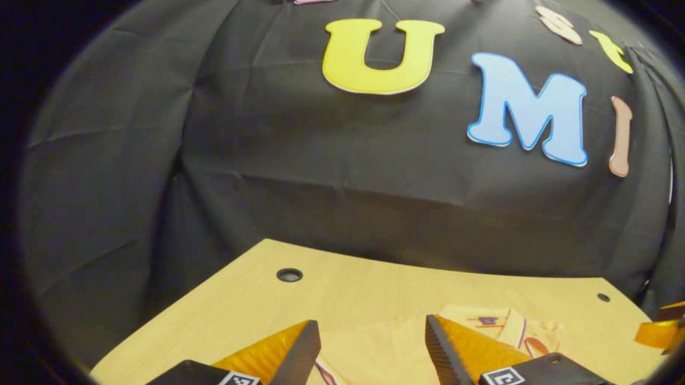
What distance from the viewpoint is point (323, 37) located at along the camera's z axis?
60.1cm

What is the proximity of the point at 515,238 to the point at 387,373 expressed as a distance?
0.510 metres

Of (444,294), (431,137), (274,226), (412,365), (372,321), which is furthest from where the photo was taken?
(274,226)

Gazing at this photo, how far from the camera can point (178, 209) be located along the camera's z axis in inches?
30.93

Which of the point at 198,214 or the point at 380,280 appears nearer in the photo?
the point at 380,280

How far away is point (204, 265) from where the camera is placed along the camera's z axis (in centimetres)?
81.7

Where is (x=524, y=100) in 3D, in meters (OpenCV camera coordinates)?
(0.465, -0.299, 0.448)

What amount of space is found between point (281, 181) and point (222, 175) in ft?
0.790

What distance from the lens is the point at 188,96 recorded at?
751 millimetres

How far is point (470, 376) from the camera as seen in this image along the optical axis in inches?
2.17

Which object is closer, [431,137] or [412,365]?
[412,365]

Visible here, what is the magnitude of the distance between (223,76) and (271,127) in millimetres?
369

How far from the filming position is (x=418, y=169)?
55.5 centimetres

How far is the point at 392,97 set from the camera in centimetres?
55.9

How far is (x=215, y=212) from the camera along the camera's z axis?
745 millimetres

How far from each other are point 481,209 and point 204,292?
659 mm

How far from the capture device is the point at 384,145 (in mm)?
575

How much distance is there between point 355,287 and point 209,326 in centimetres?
30.4

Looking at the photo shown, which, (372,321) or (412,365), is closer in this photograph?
(412,365)

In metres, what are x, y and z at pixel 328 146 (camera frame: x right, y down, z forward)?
(-0.039, -0.138, 0.615)

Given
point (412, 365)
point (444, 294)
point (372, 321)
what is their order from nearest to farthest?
point (412, 365), point (372, 321), point (444, 294)

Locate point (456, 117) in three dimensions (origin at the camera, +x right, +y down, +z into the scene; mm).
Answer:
(281, -224, 526)

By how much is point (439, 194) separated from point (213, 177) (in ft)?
2.344
